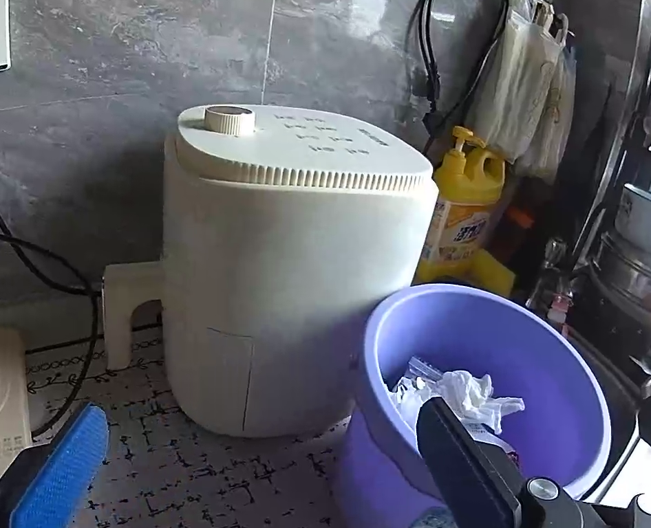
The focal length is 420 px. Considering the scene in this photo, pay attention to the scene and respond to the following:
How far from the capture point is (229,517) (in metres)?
0.290

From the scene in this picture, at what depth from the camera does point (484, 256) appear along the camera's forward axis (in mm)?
675

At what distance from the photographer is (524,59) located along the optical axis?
20.91 inches

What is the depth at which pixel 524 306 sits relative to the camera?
0.673 meters

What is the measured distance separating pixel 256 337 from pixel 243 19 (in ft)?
1.026

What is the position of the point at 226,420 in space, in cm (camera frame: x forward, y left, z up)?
(33.5, 8.1, -13.3)

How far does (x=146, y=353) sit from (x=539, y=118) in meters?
0.671

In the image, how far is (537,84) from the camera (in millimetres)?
546

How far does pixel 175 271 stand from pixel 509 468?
26.4cm

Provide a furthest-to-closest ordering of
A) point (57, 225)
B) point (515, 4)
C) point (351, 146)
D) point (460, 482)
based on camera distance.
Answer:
point (515, 4)
point (57, 225)
point (351, 146)
point (460, 482)

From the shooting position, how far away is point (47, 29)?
27.1cm

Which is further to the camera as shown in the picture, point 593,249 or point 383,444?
point 593,249

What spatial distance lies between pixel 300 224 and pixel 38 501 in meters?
0.205

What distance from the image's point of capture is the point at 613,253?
59.3cm

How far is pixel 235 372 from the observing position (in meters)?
0.304

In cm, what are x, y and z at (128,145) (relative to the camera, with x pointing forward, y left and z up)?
(37.4, 19.0, 12.1)

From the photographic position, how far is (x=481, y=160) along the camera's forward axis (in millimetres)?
594

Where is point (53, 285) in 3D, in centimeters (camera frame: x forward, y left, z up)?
(38.1, 28.5, -2.0)

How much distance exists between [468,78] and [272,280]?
1.639 feet

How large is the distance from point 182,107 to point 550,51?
1.766ft

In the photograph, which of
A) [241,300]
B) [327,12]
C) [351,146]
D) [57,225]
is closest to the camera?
[241,300]

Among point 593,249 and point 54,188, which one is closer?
point 54,188

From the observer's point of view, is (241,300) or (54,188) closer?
(241,300)
